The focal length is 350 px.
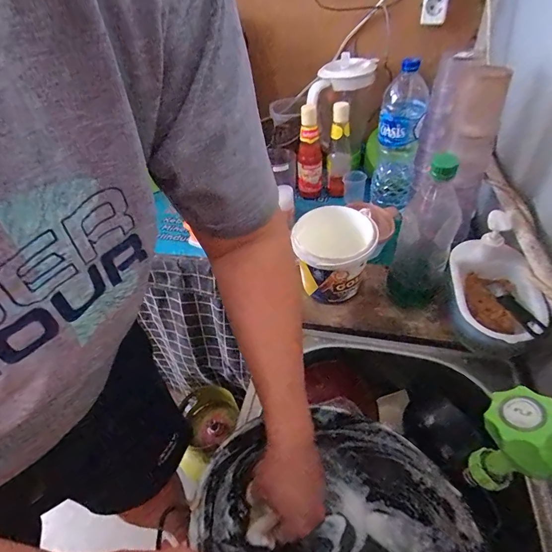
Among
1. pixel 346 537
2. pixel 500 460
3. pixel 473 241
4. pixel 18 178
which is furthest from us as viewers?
pixel 473 241

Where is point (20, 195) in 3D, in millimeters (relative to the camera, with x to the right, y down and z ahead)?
(-126, -40, 174)

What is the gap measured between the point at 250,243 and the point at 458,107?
39.4cm

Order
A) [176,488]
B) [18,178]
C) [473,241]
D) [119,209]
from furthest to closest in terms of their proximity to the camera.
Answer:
1. [176,488]
2. [473,241]
3. [119,209]
4. [18,178]

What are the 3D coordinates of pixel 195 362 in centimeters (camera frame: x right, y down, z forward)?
(-22.1, 23.8, 96.8)

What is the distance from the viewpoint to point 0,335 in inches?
7.83

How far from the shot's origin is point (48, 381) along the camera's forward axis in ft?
0.789

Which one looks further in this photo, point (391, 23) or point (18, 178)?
point (391, 23)

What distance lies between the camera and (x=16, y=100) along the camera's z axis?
6.28 inches

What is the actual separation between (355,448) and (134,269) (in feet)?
1.375

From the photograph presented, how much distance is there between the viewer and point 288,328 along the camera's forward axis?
1.220 feet

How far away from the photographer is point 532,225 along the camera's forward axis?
52.4 centimetres

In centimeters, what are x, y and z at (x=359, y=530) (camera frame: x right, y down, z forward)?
(10.8, 33.1, 45.9)

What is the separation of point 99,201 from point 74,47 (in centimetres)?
8.0

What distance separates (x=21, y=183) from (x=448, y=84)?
0.595 meters

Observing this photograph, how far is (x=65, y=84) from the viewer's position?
178mm

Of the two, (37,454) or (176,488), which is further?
(176,488)

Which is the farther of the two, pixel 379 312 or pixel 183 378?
pixel 183 378

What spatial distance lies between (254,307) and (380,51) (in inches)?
31.93

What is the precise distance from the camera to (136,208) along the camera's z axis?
237mm

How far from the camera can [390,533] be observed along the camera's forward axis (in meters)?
0.450

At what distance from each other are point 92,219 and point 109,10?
110mm

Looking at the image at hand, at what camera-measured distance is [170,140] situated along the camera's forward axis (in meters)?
0.245
